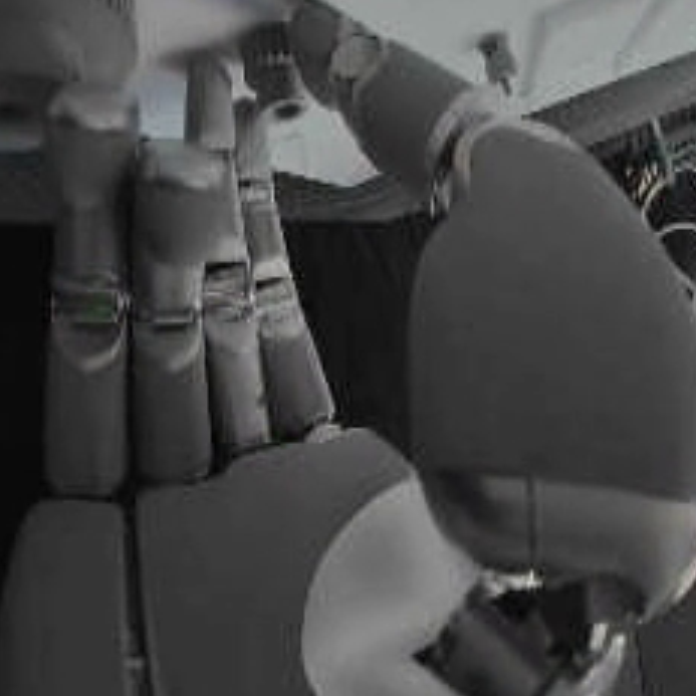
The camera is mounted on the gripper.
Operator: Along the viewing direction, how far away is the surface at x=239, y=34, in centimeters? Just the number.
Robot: 10
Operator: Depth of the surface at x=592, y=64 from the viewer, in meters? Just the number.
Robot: 0.18
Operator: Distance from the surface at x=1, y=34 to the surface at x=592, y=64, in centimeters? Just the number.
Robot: 26
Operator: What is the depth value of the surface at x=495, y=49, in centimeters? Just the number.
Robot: 14
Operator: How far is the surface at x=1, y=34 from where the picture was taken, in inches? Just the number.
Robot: 2
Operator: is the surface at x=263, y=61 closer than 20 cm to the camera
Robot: Yes.
